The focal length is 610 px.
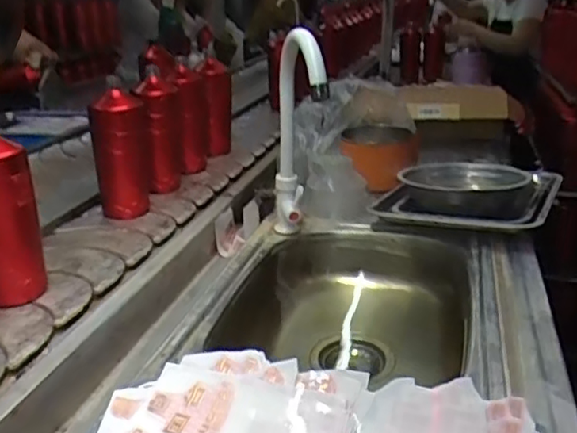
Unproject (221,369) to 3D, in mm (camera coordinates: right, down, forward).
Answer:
(-64, 147, 582)

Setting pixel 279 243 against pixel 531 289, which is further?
pixel 279 243

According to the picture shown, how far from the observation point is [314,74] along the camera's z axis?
0.734 meters

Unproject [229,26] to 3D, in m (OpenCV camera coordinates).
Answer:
(-0.243, -0.781, 2.492)

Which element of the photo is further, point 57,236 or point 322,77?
point 57,236

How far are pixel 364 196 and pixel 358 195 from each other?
0.019 metres

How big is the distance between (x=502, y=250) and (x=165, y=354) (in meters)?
0.507

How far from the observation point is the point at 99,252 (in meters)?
0.848

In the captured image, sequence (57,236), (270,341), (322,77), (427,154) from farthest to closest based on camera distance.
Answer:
(427,154)
(270,341)
(57,236)
(322,77)

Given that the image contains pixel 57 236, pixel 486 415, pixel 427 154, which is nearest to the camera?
pixel 486 415

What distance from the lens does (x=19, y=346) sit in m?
0.627

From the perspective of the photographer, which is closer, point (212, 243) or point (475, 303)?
point (475, 303)

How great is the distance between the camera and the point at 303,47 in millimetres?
760

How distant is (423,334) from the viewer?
0.865 meters

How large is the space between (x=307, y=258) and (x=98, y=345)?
45.2cm

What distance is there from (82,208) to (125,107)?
0.184m

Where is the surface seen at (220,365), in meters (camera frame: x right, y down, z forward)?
(-0.065, 0.144, 0.585)

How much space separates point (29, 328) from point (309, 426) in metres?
0.338

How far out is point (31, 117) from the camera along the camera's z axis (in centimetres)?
174.2

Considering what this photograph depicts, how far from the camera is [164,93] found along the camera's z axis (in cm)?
104.8

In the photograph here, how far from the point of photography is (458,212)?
0.928 m

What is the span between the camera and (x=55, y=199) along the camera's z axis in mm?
1041

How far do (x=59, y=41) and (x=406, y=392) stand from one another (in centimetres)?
243.4
